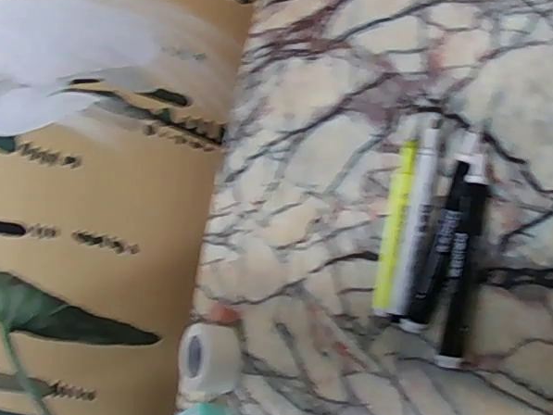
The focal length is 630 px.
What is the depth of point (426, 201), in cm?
40.6
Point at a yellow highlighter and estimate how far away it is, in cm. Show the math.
Pixel: (400, 187)
Endpoints: (379, 315), (409, 140)
Size in the image = √((409 - 379)² + (315 - 140)²) = 178 px
Real size ≈ 12.2 cm
Depth = focal length × real size / size in the image = 630 × 12.2 / 178 = 43.2 cm
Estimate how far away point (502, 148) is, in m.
0.379
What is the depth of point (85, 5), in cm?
69.0
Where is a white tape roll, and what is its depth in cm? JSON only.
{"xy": [211, 352], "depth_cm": 54.9}
